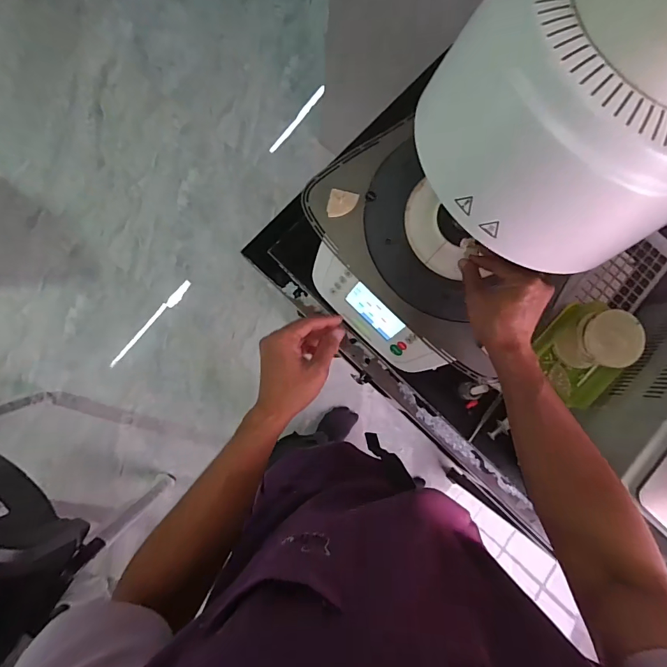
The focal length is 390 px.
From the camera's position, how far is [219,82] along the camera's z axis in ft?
4.679

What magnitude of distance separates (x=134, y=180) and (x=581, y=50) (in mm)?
1470

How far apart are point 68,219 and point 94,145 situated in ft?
0.914

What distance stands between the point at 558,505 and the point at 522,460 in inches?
2.14

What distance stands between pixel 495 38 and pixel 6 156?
1.684 meters

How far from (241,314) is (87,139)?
807mm

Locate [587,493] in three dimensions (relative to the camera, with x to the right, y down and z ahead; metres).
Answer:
(0.241, 0.152, 0.374)

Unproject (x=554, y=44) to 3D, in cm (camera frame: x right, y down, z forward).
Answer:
(15.6, -20.3, 27.8)

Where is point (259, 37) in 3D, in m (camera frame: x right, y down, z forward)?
(-0.269, -1.074, 1.432)

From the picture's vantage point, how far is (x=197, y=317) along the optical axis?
1.408 m

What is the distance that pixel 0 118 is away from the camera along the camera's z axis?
4.501 ft

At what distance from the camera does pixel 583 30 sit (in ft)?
0.919

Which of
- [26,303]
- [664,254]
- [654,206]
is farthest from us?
[26,303]

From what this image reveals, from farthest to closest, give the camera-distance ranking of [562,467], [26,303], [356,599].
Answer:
[26,303], [562,467], [356,599]

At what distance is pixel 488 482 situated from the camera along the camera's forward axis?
26.56 inches

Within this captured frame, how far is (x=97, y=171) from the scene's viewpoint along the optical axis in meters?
1.383

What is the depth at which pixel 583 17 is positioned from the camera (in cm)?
27.9

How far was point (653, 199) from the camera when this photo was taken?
0.306 metres

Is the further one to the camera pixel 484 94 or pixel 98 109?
pixel 98 109

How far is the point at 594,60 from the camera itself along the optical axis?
0.906ft

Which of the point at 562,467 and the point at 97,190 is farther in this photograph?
the point at 97,190

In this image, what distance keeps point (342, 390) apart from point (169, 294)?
2.293ft

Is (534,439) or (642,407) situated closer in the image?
(534,439)
